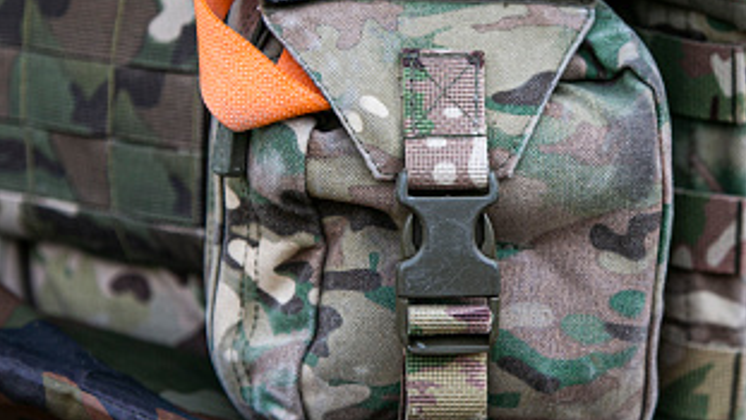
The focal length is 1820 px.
How broad is the black plastic buckle seen at (447, 265)? Answer in centimetres. 3.1
I want to know how far the black plastic buckle seen at (447, 265) is from the camera. Answer in centimetres. 56.7
